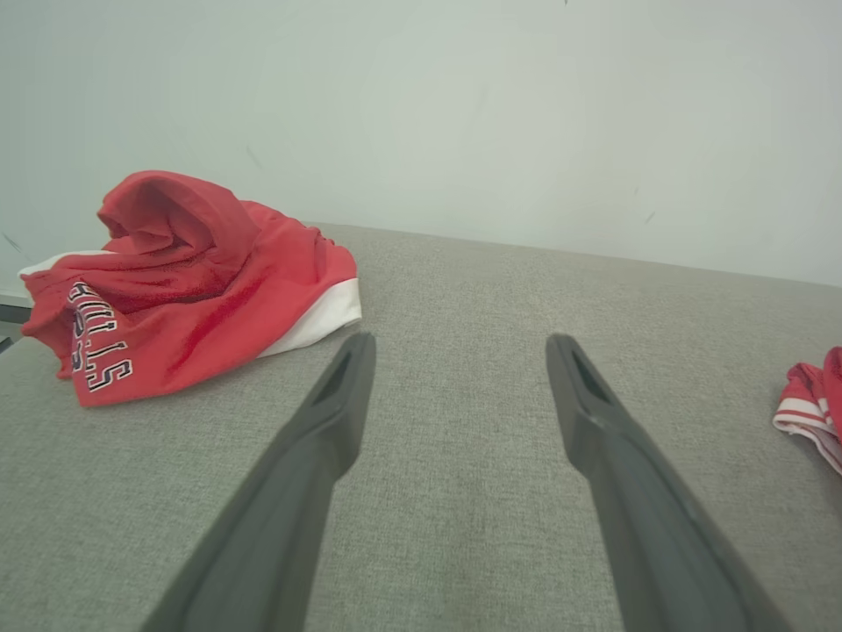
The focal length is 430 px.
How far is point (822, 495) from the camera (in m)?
0.214
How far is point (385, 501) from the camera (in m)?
0.197
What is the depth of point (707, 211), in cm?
60.3
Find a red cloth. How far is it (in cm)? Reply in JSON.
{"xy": [161, 312], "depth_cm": 23.1}
